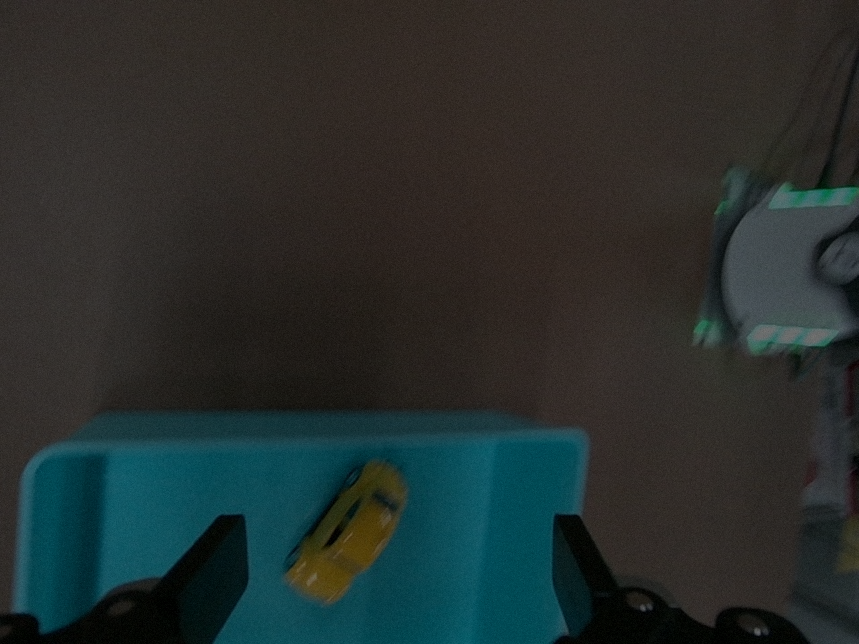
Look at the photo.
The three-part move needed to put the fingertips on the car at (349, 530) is 46 millimetres to the left, 88 millimetres down and 173 millimetres forward.
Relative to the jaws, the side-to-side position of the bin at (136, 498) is 180 millimetres to the left.
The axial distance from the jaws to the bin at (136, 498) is 160 millimetres.
